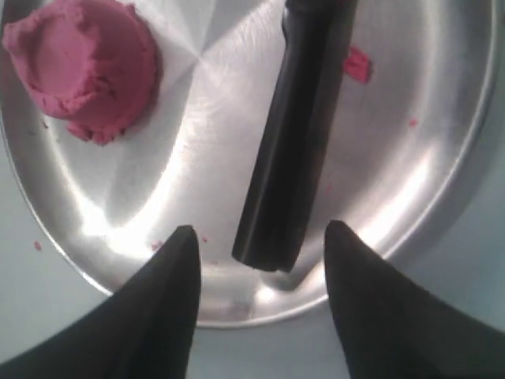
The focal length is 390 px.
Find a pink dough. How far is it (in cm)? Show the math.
Location: (83, 67)
Edge pixels: (30, 96), (152, 35)
Size in pixels = √((152 − 30)² + (96 − 35)²) = 136 px
Actual size ≈ 7.0 cm
Distance = focal length × actual size ÷ size in pixels = 390 × 7.0 ÷ 136 = 20.1 cm
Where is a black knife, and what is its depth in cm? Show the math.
Location: (296, 142)
Edge pixels: (265, 126), (327, 139)
Size in pixels = √((327 − 265)² + (139 − 126)²) = 63 px
Actual size ≈ 2.9 cm
Distance = focal length × actual size ÷ size in pixels = 390 × 2.9 ÷ 63 = 18.0 cm
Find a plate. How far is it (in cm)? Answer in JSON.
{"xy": [394, 197], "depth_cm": 16.1}
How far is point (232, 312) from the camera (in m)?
0.181
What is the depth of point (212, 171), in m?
0.193
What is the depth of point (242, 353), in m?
0.188
